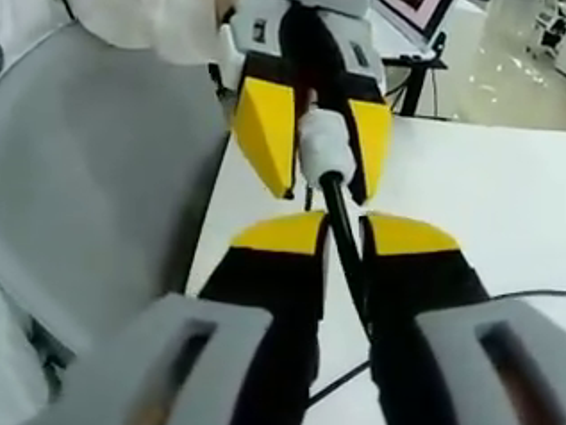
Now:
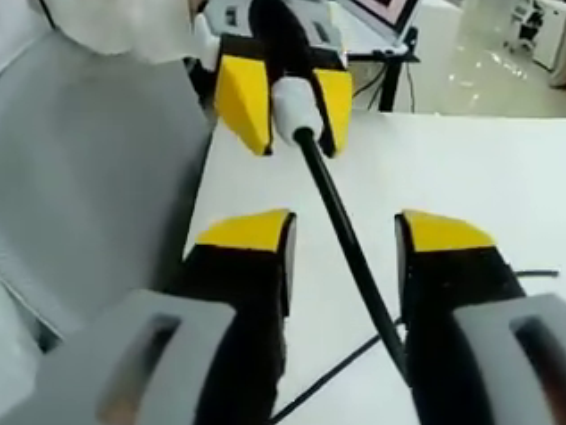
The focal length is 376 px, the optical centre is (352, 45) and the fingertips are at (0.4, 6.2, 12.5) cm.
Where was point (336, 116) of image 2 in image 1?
[370, 157]
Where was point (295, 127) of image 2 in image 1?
[322, 170]
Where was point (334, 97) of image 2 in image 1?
[370, 134]
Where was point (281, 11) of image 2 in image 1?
[316, 28]
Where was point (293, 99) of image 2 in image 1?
[323, 136]
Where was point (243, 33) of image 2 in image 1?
[272, 50]
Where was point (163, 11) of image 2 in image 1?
[188, 15]
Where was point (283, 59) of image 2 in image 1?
[314, 84]
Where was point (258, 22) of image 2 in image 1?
[289, 39]
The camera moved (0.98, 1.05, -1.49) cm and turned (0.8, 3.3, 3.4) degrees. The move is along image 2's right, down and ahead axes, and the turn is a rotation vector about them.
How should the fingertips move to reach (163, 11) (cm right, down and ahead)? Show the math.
Match in image 1: (188, 15)
Lens distortion: too large to triangulate
Depth ≈ 29.2 cm
Right of the camera ≈ -16.2 cm
Down from the camera ≈ -2.9 cm
Offset = (right, down, depth) − fingertips = (-16.2, -2.9, 29.2) − (0.4, 6.2, 12.5) = (-16.6, -9.1, 16.7) cm
Is that point where the fingertips would close? no
